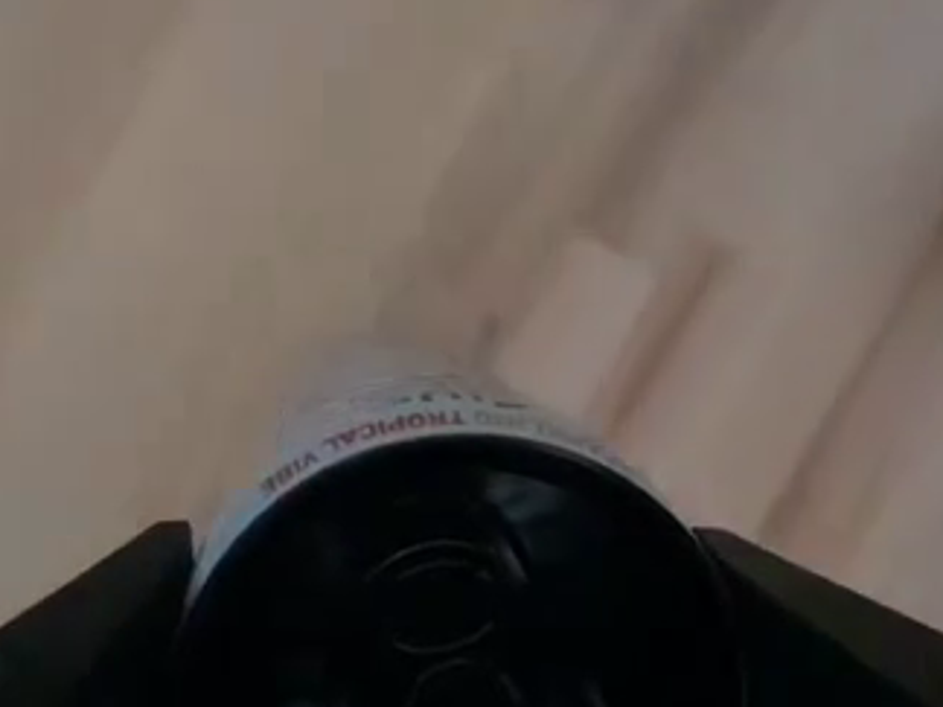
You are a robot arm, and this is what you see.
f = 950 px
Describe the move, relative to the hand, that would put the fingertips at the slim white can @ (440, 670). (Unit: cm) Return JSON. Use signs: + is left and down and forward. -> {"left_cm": 0.3, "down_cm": 0.1, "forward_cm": -1.6}
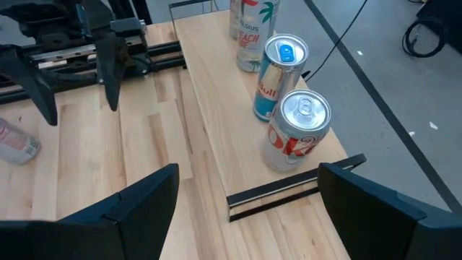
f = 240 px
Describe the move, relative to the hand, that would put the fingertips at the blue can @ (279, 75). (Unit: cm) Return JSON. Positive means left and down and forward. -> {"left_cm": -5.1, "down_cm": -2.0, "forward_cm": 19.3}
